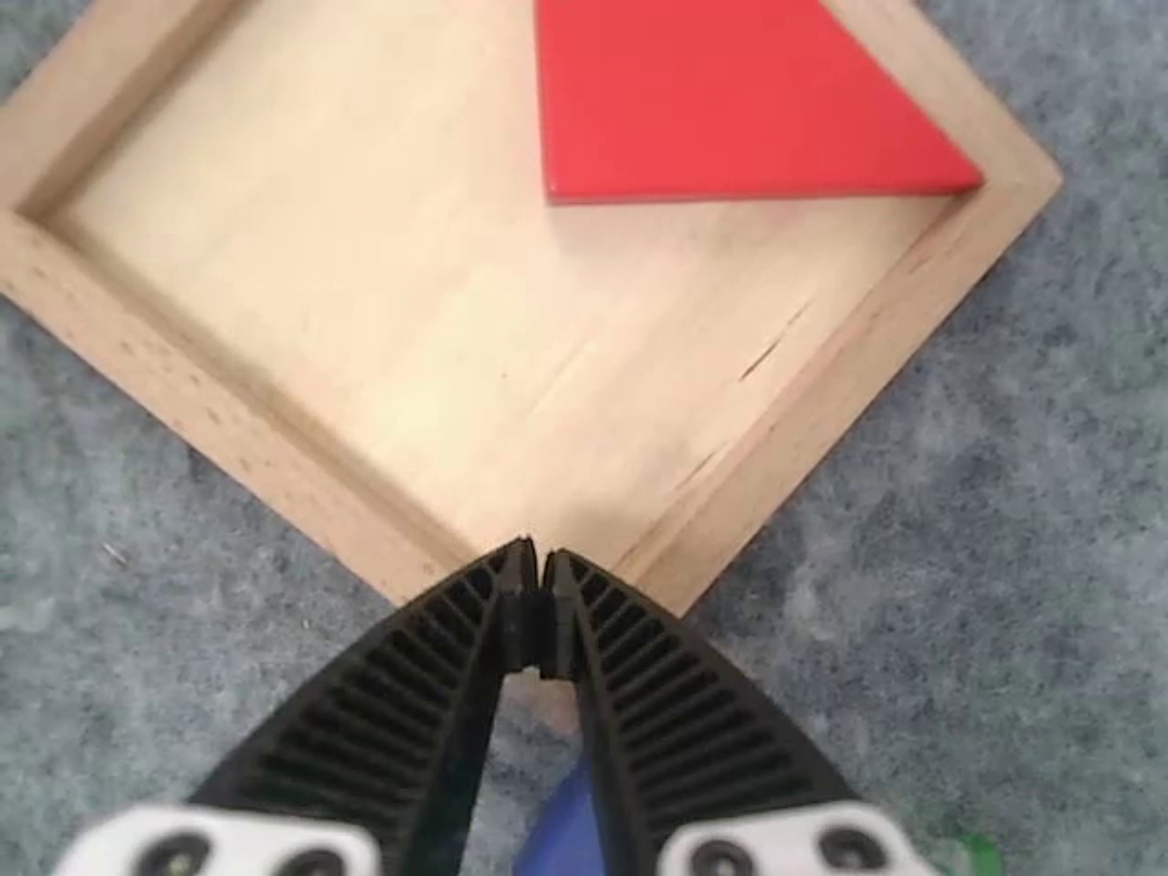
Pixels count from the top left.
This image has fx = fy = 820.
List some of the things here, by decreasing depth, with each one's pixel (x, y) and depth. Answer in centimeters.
wooden tray: [318, 241]; 12.7 cm
red triangular block: [641, 99]; 12.3 cm

